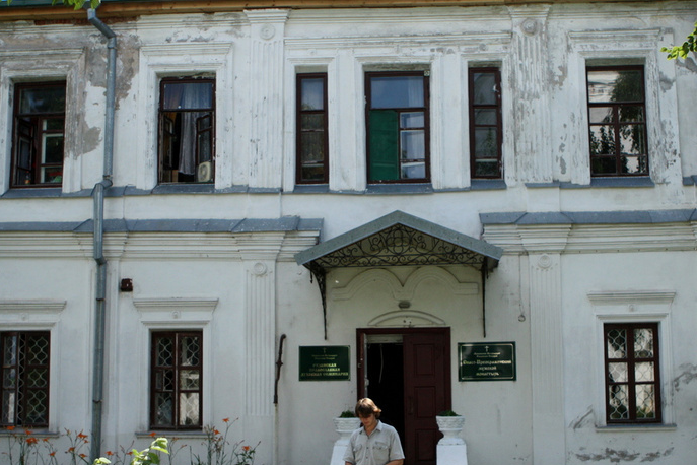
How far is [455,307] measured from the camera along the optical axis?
1087cm

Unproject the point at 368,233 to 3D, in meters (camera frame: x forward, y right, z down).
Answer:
(9.46, 0.24, 0.01)

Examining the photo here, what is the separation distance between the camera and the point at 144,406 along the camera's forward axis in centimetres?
1097

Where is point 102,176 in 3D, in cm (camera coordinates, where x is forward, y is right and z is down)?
(1135, -344, -79)

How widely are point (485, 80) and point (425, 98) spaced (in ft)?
2.89

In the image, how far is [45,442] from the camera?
1094cm

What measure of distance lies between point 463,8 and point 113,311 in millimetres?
6467

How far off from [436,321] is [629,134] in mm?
3802

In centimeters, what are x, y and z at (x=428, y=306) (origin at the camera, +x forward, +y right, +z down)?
(1089, 109, 100)

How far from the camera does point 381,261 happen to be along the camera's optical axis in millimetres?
10362

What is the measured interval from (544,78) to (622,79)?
46.8 inches

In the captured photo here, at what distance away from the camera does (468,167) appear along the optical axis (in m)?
11.1

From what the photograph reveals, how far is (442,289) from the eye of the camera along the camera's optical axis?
1090 cm

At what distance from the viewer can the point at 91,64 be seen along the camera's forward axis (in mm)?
11653

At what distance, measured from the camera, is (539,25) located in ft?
36.8

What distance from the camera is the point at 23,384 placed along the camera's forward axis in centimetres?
1126

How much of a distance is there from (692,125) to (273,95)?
5819 millimetres

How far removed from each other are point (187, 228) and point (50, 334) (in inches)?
97.1
